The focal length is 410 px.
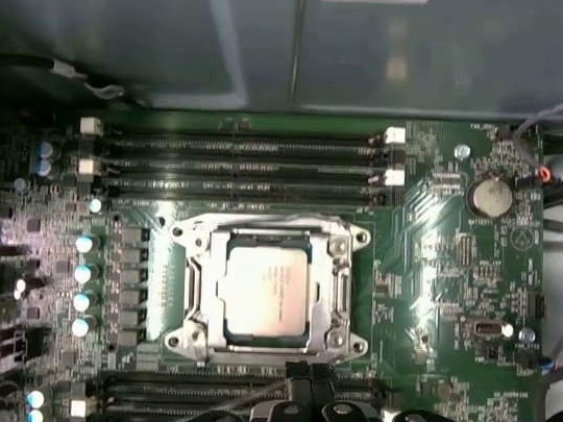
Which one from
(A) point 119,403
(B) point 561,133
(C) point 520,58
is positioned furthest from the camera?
(B) point 561,133

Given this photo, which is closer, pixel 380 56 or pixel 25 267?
pixel 380 56

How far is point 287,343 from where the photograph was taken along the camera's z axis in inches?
8.09

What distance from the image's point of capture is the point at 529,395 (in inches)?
8.19

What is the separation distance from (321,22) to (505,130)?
13.1 centimetres

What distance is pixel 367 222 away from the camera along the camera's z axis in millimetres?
213

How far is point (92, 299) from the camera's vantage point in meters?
0.20

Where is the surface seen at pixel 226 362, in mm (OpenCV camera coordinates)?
(-28, 77, 207)

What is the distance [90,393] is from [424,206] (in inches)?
7.39

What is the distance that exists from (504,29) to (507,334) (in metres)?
0.14

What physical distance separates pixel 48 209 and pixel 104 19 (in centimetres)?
11.7

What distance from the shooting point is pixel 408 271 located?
21.2 cm

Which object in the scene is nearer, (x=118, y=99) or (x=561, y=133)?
(x=118, y=99)

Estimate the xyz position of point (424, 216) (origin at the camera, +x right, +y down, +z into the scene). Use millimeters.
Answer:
(74, 3, 213)

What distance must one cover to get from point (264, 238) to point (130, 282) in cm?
7.0

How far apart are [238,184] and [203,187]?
0.70 inches

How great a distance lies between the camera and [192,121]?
215mm

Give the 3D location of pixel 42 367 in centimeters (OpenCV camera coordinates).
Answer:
(-12.2, 8.0, 20.8)

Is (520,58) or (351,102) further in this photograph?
(351,102)

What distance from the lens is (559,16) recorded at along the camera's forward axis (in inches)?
4.59

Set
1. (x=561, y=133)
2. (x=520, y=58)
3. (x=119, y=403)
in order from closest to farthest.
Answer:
(x=520, y=58), (x=119, y=403), (x=561, y=133)

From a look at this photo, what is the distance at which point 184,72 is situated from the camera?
0.18 m

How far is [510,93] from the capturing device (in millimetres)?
180
